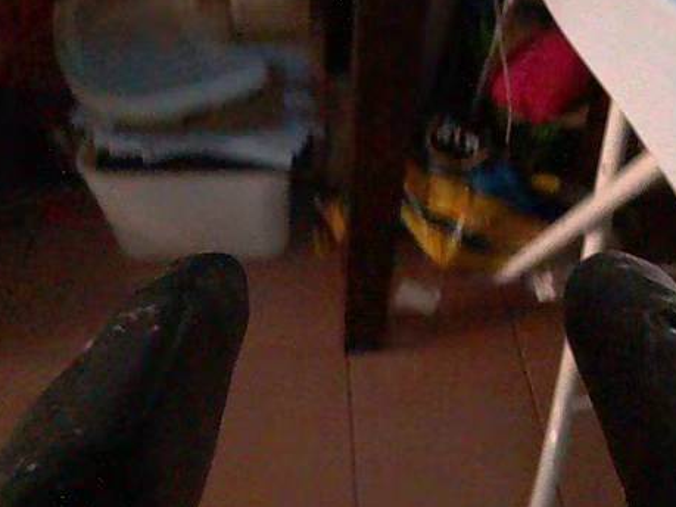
Q1. How far back from the lens is the white lidded bin at (198, 208), in meters?
A1. 0.922 m

Q2. Need depth of the spot at pixel (645, 22) from the camera. (in meters)
A2. 0.186 m

Q3. From the camera's point of view, which is nearer: the spot at pixel (491, 40) or the white table leg at (553, 447)?
A3. The white table leg at (553, 447)

Q4. How much distance separates the camera from the spot at pixel (33, 199), in meters?
A4. 1.001 m

Q5. Distance, the white lidded bin at (198, 208) to the white table leg at (553, 447), in meters?
A5. 0.596 m

Q6. If you measured straight from the spot at pixel (33, 199) to the spot at pixel (367, 258) with a ruler, what would you get, in meters?
A6. 0.594 m

